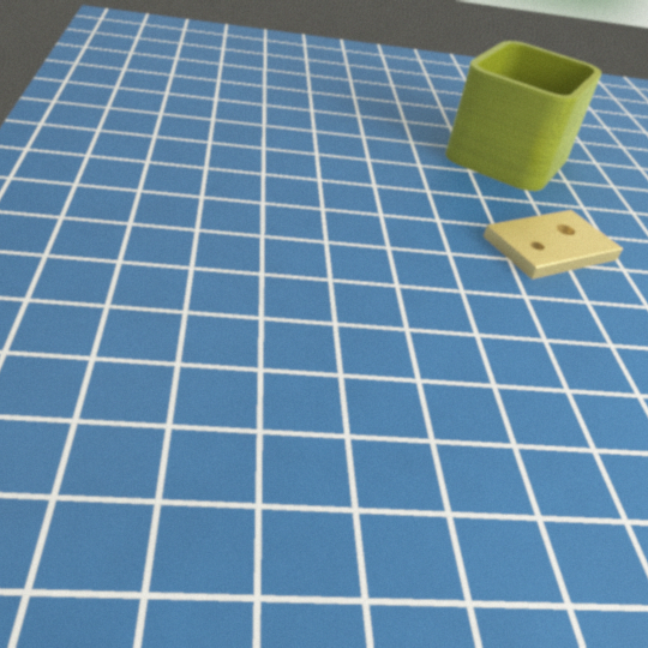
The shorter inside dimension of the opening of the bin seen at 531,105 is 9.9 cm.
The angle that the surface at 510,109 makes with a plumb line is 0 degrees.
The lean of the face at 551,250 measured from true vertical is 90 degrees.
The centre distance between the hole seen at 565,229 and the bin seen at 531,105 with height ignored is 17.4 cm.
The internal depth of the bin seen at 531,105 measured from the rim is 9.4 cm.
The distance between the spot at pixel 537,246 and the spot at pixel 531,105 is 15.4 cm.
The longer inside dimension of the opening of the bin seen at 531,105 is 12.2 cm.
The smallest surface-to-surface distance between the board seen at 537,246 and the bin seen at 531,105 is 5.8 cm.
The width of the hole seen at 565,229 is 1.8 cm.
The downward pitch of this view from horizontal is 39 degrees.
